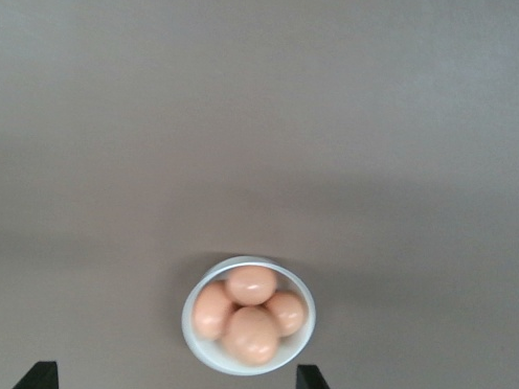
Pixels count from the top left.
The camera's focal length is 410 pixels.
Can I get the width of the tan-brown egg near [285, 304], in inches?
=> About 1.1 inches.
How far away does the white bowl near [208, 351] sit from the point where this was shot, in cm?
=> About 38.9 centimeters.
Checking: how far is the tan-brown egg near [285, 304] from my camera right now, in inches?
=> About 14.7 inches.
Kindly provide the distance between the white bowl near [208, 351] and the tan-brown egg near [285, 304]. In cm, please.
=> About 8.7 centimeters.
